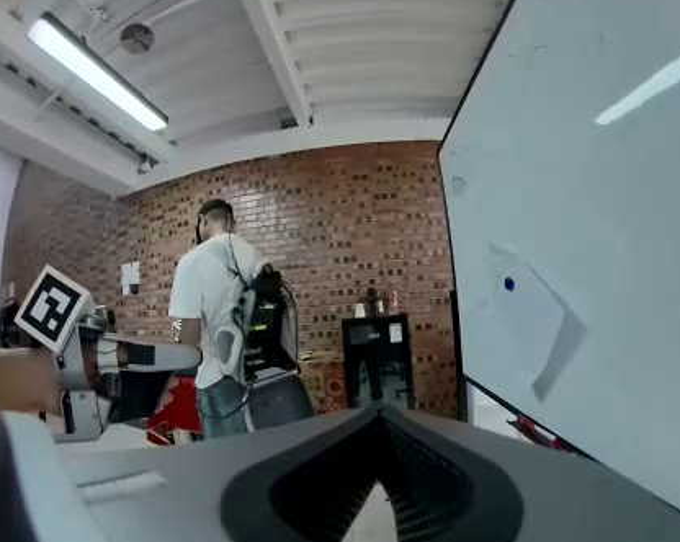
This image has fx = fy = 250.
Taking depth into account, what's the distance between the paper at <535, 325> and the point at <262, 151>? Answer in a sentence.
The straight-line distance between the paper at <535, 325> and the point at <262, 151> is 2.06 m.
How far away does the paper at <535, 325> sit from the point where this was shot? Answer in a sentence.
The image puts the paper at <535, 325> at a depth of 0.38 m.
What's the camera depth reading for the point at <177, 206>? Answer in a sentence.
The point at <177, 206> lies at roughly 1.89 m from the camera.
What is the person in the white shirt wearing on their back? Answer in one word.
Backpack
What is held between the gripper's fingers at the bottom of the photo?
Nothing
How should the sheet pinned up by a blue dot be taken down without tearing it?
Remove the blue dot first while supporting the sheet, then lift it away gently.
